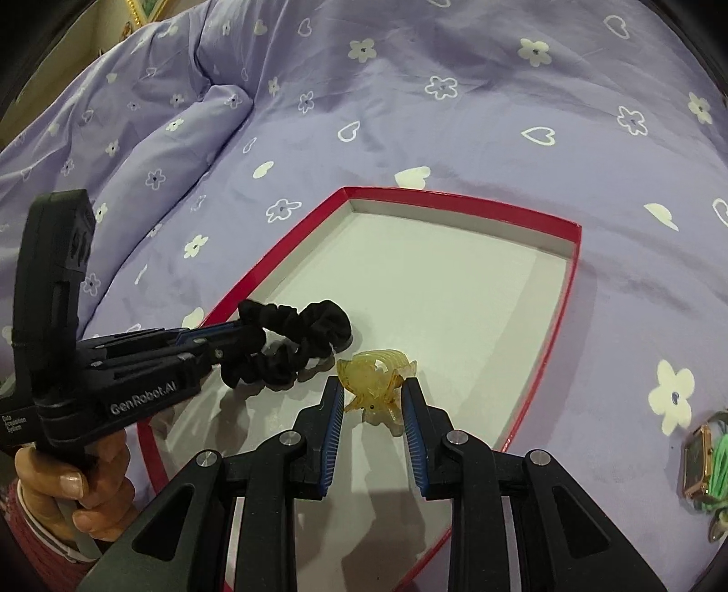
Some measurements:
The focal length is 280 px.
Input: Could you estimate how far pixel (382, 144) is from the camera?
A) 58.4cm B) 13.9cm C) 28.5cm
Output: C
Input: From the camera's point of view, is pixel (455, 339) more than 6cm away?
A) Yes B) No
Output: A
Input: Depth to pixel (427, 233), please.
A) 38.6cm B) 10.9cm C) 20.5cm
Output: C
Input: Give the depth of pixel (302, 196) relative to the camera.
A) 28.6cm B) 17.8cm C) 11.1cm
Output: A
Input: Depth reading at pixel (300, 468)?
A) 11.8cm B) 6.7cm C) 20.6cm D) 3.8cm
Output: B
